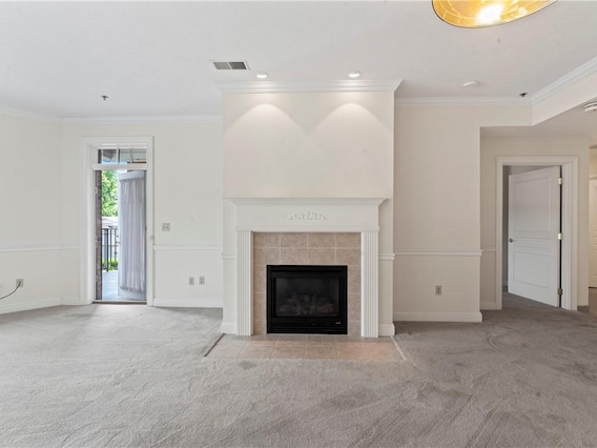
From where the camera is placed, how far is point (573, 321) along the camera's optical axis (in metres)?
3.66

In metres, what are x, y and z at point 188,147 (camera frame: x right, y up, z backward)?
(-1.55, 1.08, -4.57)

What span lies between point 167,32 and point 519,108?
385cm

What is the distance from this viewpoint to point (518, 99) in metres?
3.63

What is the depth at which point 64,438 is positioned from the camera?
72.3 inches

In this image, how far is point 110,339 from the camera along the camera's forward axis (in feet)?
10.8

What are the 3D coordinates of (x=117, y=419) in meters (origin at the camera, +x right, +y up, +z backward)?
(-1.10, -1.19, -1.99)

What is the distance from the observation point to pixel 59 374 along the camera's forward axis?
256 cm

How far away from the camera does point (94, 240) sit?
15.9 ft

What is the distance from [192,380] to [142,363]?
0.60 m

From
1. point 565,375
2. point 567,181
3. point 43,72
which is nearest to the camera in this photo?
point 565,375

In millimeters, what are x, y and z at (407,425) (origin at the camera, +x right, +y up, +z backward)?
(647, -1194, -1853)

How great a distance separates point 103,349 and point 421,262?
11.4 ft

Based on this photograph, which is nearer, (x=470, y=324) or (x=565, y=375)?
(x=565, y=375)

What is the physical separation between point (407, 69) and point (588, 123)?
247 centimetres

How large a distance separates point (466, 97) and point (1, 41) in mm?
4495

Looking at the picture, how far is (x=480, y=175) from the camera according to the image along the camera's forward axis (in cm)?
424

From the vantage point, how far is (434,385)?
2.28 metres

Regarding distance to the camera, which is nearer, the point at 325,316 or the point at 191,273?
the point at 325,316

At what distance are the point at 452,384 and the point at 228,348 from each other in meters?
1.94

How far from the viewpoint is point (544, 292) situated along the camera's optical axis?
4477 millimetres

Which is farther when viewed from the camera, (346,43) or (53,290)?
(53,290)

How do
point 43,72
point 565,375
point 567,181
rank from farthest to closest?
point 567,181 → point 43,72 → point 565,375
